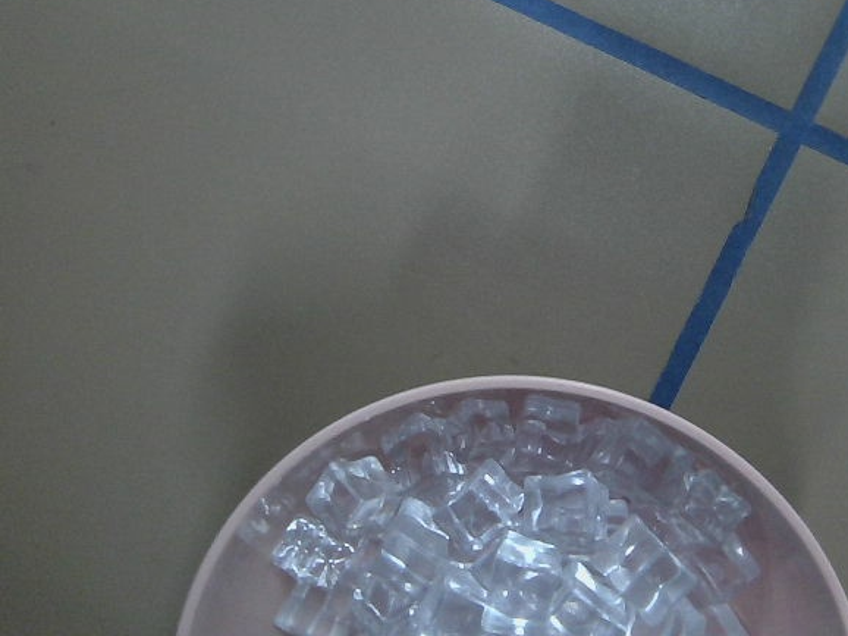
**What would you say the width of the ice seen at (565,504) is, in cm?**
About 2.8 cm.

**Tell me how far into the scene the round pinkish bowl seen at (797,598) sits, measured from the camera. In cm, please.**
About 21.4 cm.

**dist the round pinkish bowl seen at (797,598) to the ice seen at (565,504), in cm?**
About 7.7 cm.

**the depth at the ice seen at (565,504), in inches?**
About 9.2 in.

